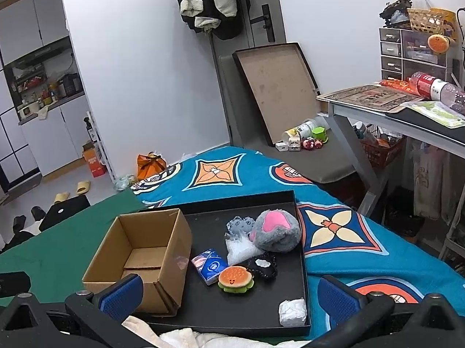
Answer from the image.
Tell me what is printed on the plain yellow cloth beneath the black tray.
The cloth isn't plain yellow; it is mostly blue with colourful floral and geometric patterns.
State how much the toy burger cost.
I can't tell the toy burger's price from a photo.
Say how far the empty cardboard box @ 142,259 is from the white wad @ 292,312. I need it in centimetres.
33
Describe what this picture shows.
A robot gripper's view of a room where a black tray holding an open cardboard box, a toy burger, a fuzzy grey and pink item and other small things sits on a patterned blue cloth, with a cluttered table and a kitchen area behind.
